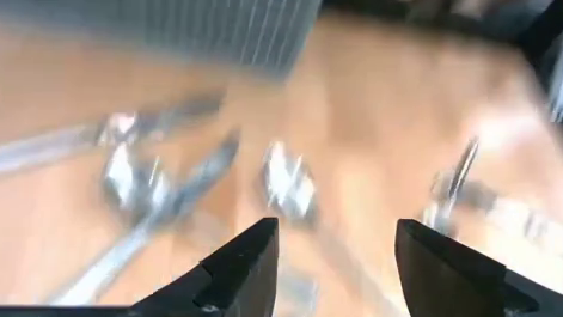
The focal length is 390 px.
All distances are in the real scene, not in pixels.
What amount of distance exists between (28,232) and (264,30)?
24.3 cm

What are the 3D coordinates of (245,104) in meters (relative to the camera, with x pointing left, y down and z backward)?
(0.034, -0.051, -0.372)

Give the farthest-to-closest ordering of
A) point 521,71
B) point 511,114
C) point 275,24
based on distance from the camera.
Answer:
point 521,71, point 511,114, point 275,24

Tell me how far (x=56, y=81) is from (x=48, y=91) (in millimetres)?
12

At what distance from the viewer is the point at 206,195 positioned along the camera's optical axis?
308 millimetres

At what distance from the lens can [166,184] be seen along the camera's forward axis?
0.28 m

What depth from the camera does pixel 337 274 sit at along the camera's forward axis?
299mm

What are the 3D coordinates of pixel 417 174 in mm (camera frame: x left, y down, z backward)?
(-136, 16, -382)

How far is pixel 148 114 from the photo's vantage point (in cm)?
33.5

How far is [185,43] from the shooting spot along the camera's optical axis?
35.9 centimetres

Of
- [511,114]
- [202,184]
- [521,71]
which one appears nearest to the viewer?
[202,184]

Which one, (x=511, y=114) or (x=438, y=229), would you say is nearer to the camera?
(x=438, y=229)

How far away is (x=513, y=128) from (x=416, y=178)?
18.7 cm

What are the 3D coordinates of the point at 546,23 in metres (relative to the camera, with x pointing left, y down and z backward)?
(-0.366, -0.186, -0.526)

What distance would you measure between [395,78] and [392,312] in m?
0.28

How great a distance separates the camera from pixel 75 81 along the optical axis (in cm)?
33.5

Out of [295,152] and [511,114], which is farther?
[511,114]

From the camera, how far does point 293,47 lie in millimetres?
370

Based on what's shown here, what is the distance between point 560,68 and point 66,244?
0.61m

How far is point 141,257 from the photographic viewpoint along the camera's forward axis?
0.27 meters

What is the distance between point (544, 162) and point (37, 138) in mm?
522

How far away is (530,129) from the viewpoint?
47.8 cm

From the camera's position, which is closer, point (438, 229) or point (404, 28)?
point (438, 229)
